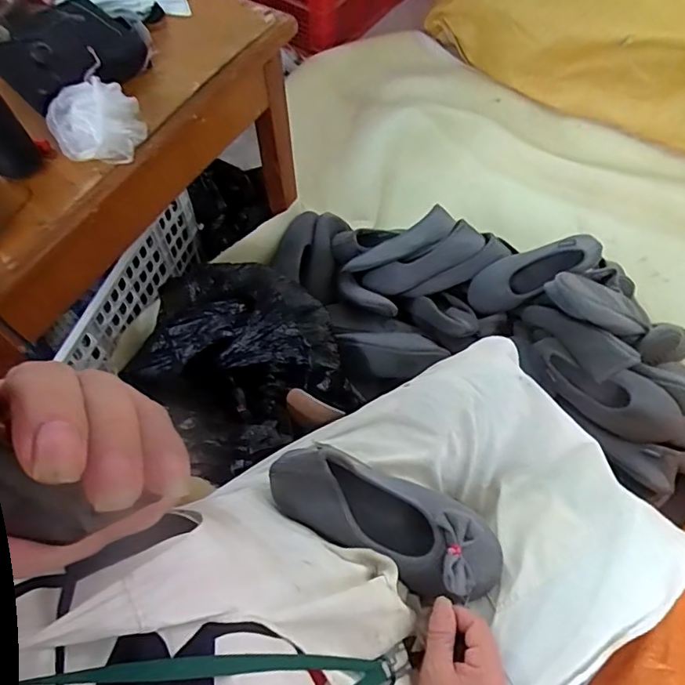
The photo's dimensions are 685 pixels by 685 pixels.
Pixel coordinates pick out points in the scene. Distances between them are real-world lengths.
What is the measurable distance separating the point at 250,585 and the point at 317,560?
110 mm

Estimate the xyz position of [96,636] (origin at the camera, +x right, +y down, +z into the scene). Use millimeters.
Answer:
(-111, 133, 238)

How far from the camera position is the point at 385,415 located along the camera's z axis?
23.12 inches

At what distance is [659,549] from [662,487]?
1.050ft

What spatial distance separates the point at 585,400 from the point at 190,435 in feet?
2.061

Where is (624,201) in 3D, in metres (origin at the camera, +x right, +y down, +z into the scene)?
(0.741, -0.372, 1.384)

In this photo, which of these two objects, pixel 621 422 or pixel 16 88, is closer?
pixel 16 88

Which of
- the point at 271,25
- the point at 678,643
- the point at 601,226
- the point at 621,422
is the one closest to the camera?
the point at 678,643

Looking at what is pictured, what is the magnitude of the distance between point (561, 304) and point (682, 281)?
0.564 meters

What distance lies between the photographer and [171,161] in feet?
2.304

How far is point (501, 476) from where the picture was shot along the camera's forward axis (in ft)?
2.009

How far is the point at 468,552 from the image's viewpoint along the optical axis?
0.501 m

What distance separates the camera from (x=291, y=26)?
77.4cm

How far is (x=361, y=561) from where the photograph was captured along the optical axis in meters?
0.480

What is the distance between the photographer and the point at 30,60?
2.031ft

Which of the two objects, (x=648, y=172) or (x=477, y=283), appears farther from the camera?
(x=648, y=172)

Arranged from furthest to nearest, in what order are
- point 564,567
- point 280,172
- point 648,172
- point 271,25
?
point 648,172, point 280,172, point 271,25, point 564,567

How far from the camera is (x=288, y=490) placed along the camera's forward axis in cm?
49.9

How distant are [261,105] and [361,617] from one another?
2.345 feet

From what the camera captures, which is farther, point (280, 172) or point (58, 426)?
point (280, 172)

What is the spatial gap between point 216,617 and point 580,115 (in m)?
1.590

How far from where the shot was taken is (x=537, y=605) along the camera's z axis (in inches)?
19.76

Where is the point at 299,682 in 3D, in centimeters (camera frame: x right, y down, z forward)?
(-2.6, 20.2, 31.3)
